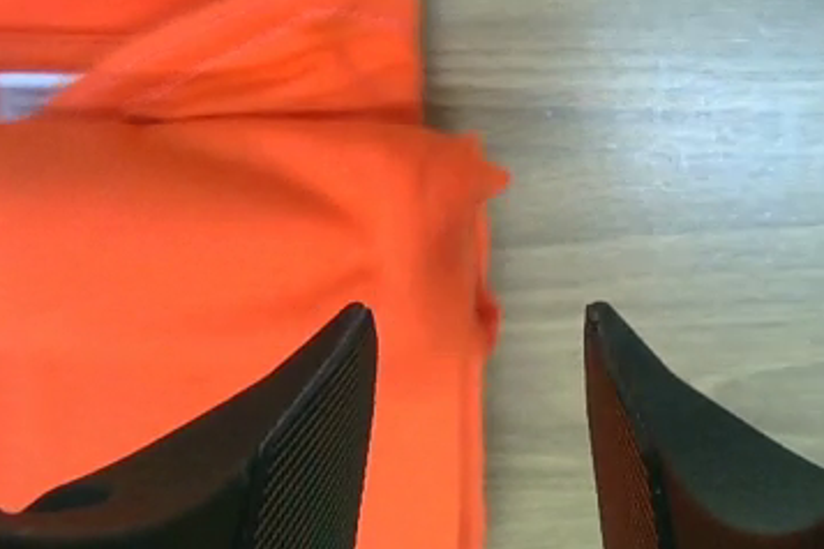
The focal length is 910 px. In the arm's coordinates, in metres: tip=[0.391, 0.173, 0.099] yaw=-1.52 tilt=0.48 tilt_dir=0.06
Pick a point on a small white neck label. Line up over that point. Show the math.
Small white neck label: at (10, 95)
Going straight down, the gripper lands at: (487, 160)
Offset right in the picture: about -0.116 m
Offset up in the picture: about 0.018 m
Picture right, in the arm's axes = (cos(yaw), sin(yaw)) = (cos(-1.52), sin(-1.52)) = (0.051, -0.999)
Picture up, in the arm's axes = (-sin(yaw), cos(yaw)) = (0.999, 0.051)
Move = offset right * picture right + offset up * picture up = -0.116 * (0.051, -0.999) + 0.018 * (0.999, 0.051) = (0.012, 0.117) m
Target = tip + move = (0.391, 0.173) + (0.012, 0.117) = (0.403, 0.290) m
Length of the move = sqrt(0.012^2 + 0.117^2) = 0.118 m
Lined up already (within 0.02 m)? 0.118 >= 0.02, so no
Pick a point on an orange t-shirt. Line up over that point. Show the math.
Orange t-shirt: at (5, 303)
Going straight down, the gripper lands at: (487, 160)
Offset right in the picture: about -0.108 m
Offset up in the picture: about -0.022 m
Picture right, in the arm's axes = (cos(yaw), sin(yaw)) = (cos(-1.52), sin(-1.52)) = (0.051, -0.999)
Picture up, in the arm's axes = (-sin(yaw), cos(yaw)) = (0.999, 0.051)
Move = offset right * picture right + offset up * picture up = -0.108 * (0.051, -0.999) + (-0.022) * (0.999, 0.051) = (-0.027, 0.107) m
Target = tip + move = (0.391, 0.173) + (-0.027, 0.107) = (0.364, 0.280) m
Length of the move = sqrt((-0.027)^2 + 0.107^2) = 0.110 m
Lined up already (within 0.02 m)? 0.110 >= 0.02, so no
